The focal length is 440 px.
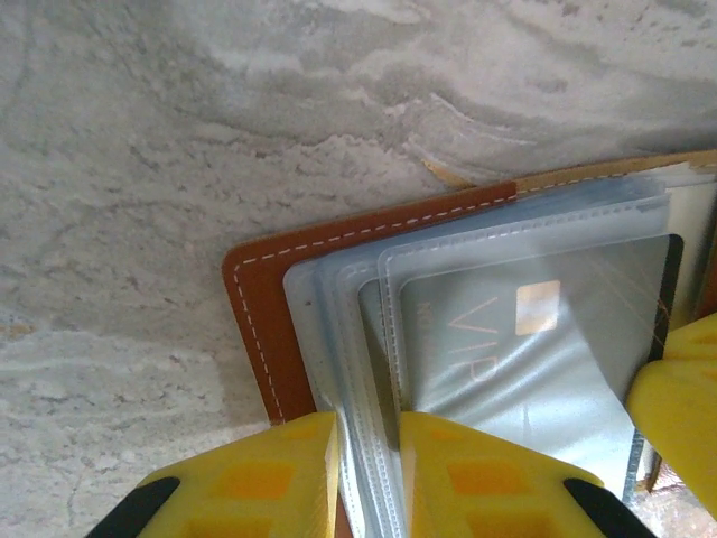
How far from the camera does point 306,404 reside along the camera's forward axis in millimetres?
91

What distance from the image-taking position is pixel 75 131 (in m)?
0.07

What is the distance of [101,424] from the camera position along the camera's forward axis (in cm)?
8.9

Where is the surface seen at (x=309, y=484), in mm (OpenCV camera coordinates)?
(-8, 30, 61)

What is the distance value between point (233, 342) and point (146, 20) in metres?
0.06

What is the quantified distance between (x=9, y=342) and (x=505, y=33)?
102 millimetres

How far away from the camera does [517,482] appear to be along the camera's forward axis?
0.06m

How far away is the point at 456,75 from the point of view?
7.6 centimetres

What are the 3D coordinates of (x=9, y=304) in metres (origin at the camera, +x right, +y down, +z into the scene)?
(-0.061, 0.006, 0.074)

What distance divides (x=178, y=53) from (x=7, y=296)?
50 millimetres

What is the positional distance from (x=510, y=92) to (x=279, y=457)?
7.5 cm

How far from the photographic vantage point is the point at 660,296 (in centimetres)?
8.7

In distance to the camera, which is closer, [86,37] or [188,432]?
[86,37]

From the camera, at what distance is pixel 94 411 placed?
0.09 metres

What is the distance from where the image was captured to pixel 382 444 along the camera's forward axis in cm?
9.3

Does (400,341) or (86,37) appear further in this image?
(400,341)

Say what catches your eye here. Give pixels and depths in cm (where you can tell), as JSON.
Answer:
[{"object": "grey VIP card", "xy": [504, 349], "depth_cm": 8.6}, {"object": "marble table", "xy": [225, 135], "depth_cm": 7.1}, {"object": "clear sleeve", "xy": [337, 294]}, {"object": "open brown card holder", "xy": [259, 325], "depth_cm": 8.3}]
